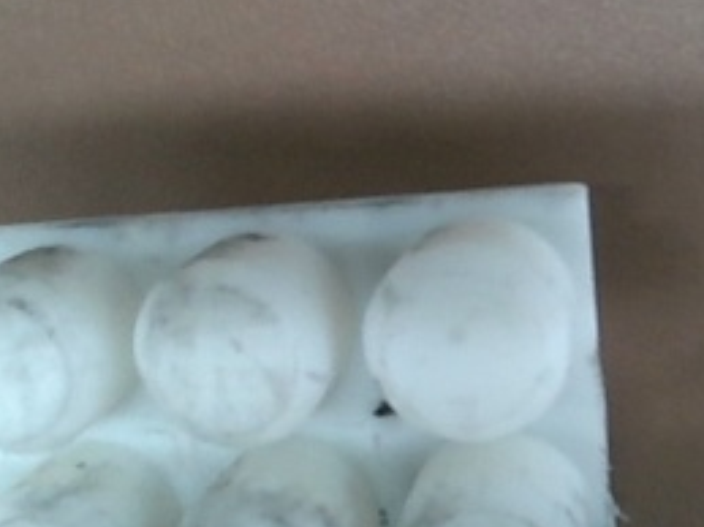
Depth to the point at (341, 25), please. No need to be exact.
Roughly 148 mm from the viewpoint.
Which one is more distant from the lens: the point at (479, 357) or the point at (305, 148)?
It's the point at (305, 148).
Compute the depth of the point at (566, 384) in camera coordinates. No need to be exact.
It's 136 mm away.
